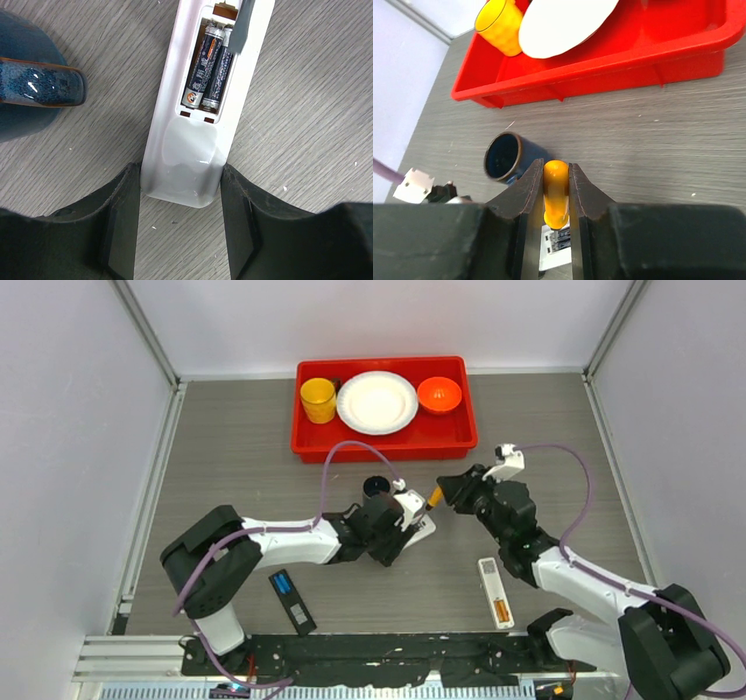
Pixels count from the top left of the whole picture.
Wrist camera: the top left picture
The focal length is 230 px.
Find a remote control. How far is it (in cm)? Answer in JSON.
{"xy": [187, 143], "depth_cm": 13.1}
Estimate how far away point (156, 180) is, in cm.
13.8
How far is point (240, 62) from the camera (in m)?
0.12
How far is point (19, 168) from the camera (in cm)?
15.2
